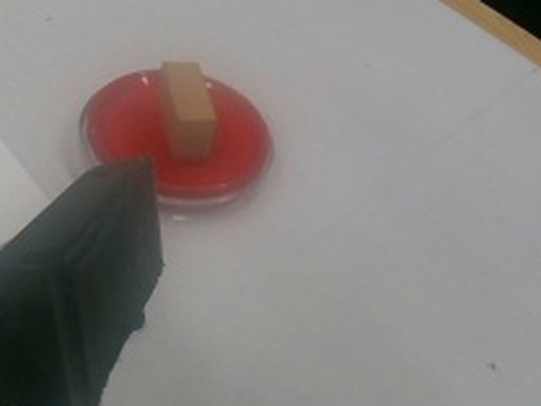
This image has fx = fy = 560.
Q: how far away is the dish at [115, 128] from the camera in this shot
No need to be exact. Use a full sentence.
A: Looking through the camera, the dish at [115, 128] is about 0.23 meters away.
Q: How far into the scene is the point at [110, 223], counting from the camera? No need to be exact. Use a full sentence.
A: The estimated depth of the point at [110, 223] from the camera is 0.08 meters.
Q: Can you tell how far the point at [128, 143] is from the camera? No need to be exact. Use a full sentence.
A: Measured from the camera, the point at [128, 143] is 0.23 meters away.
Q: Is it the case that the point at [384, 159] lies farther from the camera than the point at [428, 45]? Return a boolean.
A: False
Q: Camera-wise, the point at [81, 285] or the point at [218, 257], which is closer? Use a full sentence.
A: Between the point at [81, 285] and the point at [218, 257], the lens is nearest to the point at [81, 285].
